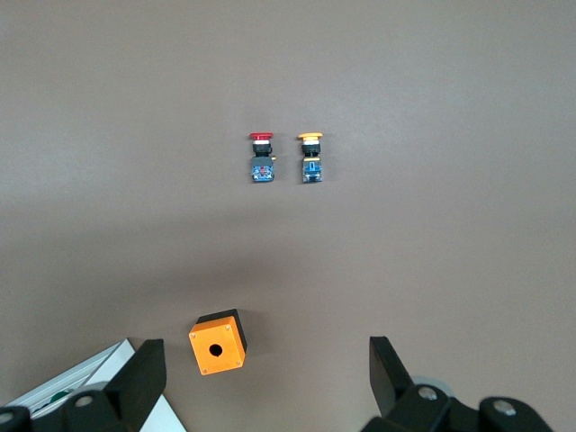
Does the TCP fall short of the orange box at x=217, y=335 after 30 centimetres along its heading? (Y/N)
Y

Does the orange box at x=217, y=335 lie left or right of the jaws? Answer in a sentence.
Compared with the jaws, the orange box at x=217, y=335 is off to the left.

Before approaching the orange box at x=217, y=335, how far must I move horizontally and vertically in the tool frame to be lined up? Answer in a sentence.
To line the gripper up with the orange box at x=217, y=335 in its own frame, it should move 10.4 centimetres left and 17.8 centimetres down.

